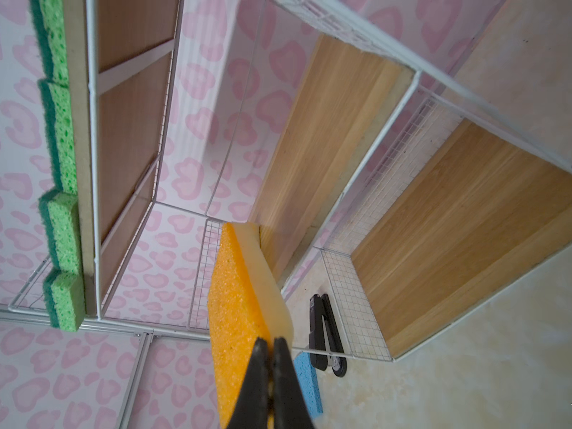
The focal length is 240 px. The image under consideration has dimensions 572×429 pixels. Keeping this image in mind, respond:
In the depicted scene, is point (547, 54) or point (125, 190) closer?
point (125, 190)

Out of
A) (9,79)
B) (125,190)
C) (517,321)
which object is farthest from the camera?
(9,79)

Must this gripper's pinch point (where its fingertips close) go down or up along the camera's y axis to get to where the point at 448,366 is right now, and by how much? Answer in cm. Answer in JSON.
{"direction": "down", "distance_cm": 12.8}

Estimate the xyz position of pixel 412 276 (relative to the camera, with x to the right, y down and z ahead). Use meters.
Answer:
(0.188, 0.088, 0.377)

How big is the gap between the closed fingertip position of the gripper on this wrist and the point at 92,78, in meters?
0.145

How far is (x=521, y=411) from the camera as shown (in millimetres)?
252

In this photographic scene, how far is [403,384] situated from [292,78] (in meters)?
0.481

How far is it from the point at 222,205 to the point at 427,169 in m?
0.410

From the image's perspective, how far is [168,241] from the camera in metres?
0.607

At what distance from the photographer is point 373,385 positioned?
0.407 metres

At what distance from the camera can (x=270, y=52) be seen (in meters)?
0.388

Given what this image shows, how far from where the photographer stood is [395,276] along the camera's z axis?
40.3cm

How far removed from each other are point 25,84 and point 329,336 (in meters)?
0.716

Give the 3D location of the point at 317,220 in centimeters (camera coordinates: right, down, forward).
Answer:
(2.4, 0.4, 19.2)

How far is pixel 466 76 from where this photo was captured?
39.0 cm

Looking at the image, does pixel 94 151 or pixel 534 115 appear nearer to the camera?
pixel 94 151

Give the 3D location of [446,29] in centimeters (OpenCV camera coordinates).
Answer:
(25.2, -27.5, 40.1)

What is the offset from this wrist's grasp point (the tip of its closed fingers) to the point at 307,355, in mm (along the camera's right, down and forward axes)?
(57, 257, 469)

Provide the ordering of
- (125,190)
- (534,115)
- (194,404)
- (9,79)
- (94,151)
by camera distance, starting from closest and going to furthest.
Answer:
(94,151) < (125,190) < (534,115) < (9,79) < (194,404)

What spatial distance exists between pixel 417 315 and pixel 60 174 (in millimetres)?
427

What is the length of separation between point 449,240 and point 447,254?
0.018 m

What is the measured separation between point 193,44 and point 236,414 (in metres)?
0.448

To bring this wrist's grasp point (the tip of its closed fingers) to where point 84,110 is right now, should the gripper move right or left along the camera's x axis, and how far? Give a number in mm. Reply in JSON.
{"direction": "left", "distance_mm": 100}

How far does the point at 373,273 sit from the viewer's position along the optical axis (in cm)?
44.8

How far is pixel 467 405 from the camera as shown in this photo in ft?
0.950

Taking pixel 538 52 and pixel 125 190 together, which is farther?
pixel 538 52

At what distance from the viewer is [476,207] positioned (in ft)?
1.048
